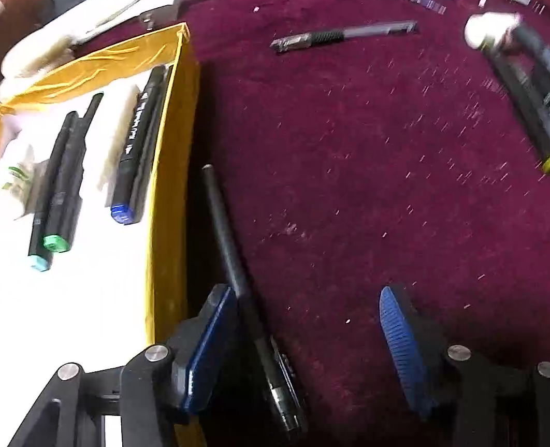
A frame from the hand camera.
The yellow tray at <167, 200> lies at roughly 5 inches from the camera.
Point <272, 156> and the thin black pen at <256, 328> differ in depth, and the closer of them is the thin black pen at <256, 328>.
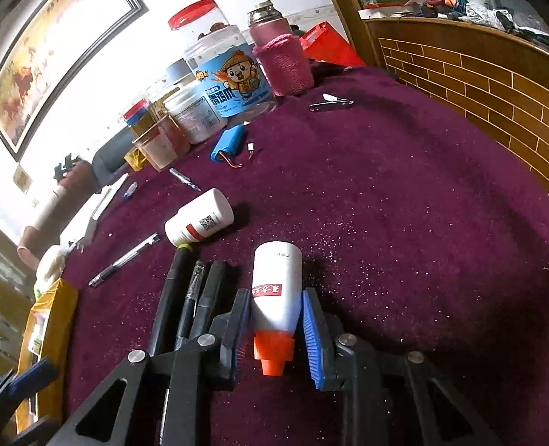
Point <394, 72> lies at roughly 33 inches from the camera.
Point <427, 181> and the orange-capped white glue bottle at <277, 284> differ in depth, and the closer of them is the orange-capped white glue bottle at <277, 284>.
